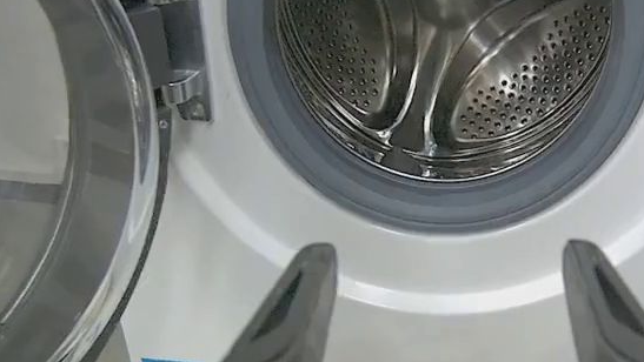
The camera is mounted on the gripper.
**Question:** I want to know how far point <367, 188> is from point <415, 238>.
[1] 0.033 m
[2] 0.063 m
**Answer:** [2]

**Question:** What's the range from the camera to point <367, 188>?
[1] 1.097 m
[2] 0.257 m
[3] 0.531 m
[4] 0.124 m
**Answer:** [3]

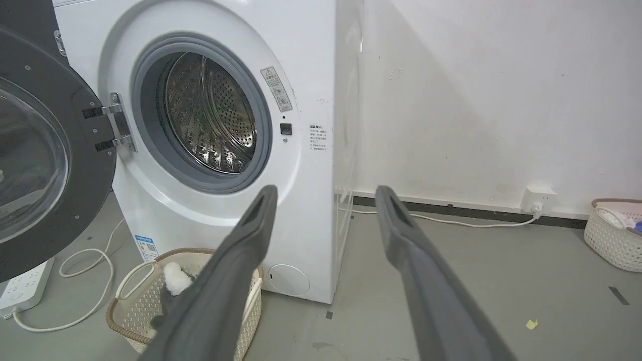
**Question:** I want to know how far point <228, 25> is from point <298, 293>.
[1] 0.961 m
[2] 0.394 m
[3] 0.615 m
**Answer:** [3]

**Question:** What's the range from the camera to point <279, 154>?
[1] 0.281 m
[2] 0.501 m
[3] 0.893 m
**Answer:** [2]

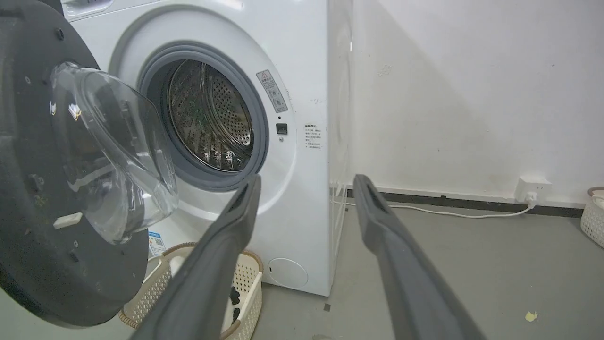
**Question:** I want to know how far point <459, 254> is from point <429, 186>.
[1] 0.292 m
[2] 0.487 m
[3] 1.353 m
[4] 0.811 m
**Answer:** [1]

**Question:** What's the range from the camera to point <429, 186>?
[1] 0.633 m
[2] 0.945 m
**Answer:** [2]

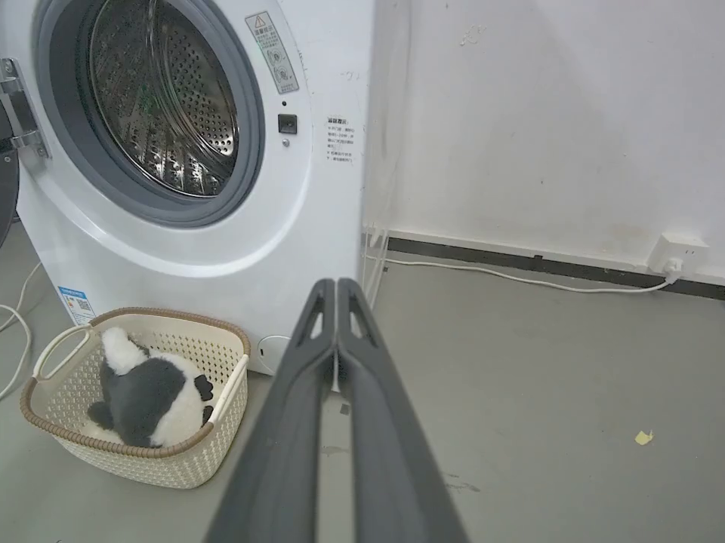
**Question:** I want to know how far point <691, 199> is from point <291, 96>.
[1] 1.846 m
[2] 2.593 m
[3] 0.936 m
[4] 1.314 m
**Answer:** [3]

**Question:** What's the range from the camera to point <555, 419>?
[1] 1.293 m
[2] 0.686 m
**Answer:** [2]

